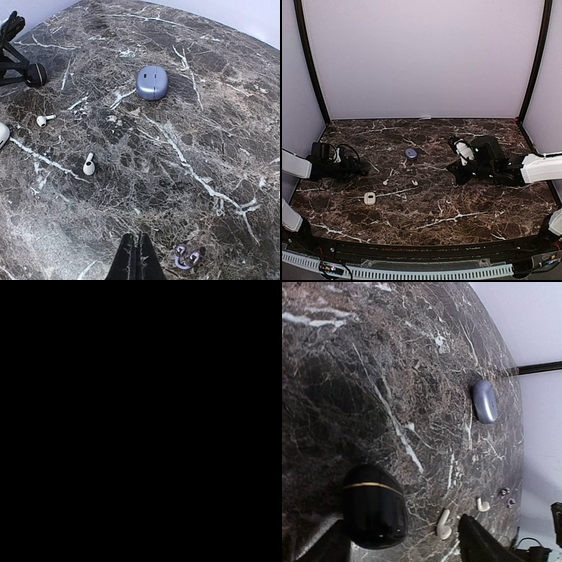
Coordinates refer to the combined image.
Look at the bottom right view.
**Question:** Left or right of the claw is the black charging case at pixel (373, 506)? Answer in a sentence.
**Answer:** Horizontally, the black charging case at pixel (373, 506) is offset from the gripper to the left.

